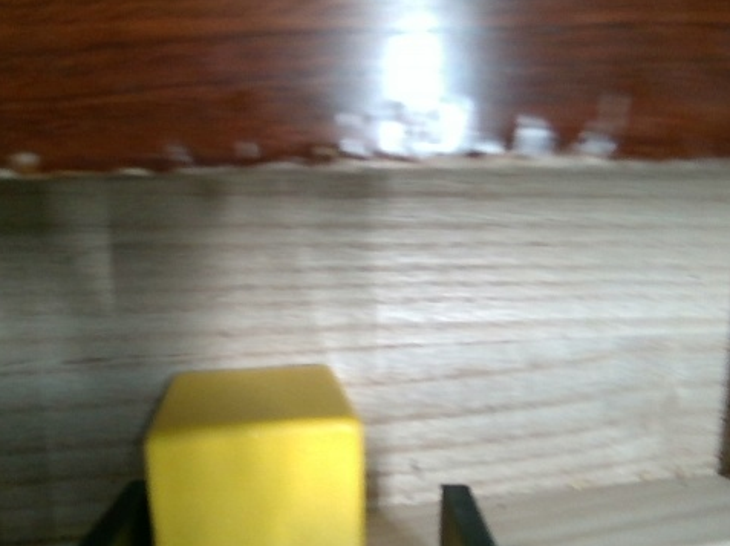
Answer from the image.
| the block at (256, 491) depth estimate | 136 mm |
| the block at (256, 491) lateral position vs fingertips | 10 mm left |
